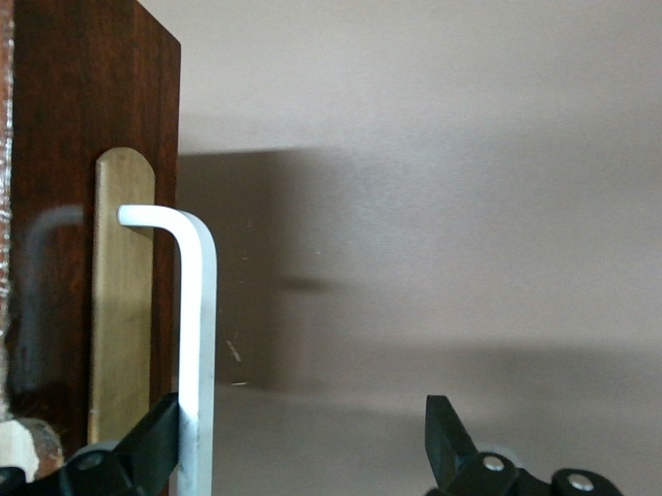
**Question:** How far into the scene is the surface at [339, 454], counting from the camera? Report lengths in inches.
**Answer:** 10.8 in

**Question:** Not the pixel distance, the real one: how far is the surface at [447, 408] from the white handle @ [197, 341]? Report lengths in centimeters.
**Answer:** 8.8 cm

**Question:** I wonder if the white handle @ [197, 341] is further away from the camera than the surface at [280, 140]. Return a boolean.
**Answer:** False

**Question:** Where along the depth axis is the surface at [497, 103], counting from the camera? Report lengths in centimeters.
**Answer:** 25.1 cm

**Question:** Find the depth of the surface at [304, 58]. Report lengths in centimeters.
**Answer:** 28.0 cm

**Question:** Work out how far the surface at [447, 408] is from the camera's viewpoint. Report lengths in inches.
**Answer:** 5.3 in

